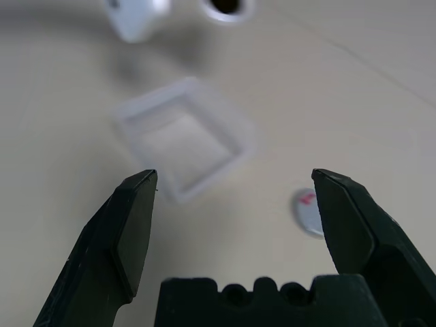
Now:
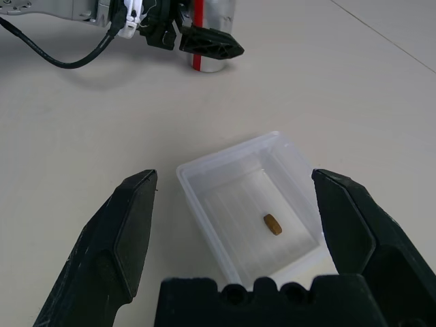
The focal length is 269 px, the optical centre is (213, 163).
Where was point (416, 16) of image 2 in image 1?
out of view
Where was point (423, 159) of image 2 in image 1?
[314, 101]
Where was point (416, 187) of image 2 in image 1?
[311, 122]
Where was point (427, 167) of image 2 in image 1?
[317, 106]
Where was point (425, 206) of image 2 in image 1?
[318, 136]
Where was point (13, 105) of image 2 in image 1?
out of view
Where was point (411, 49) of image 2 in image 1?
[299, 16]
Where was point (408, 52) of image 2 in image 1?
[297, 19]
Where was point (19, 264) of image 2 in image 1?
out of view
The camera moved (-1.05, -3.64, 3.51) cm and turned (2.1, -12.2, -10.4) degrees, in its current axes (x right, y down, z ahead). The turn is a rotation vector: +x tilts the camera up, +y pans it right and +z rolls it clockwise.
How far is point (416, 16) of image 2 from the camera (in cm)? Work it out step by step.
In image 1: out of view, so can't triangulate
Depth by eye ≈ 55.8 cm
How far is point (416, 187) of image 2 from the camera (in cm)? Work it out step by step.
In image 1: (311, 122)
Lens distortion: small
Without the rotation = (311, 122) rotated by (-2.1, 12.2, 10.4) degrees = (387, 154)
Disparity in y = 154 - 187 = -33 px
Pixels from centre = 154 - 163 = -9 px
Depth = (focal length × move down - pixels from centre × move ahead) / disparity = (269 × (-3.64) - (-9) × 3.51) / (-33) = (-979.16 - (-31.59)) / (-33) = -947.57 / (-33) = 28.7 cm
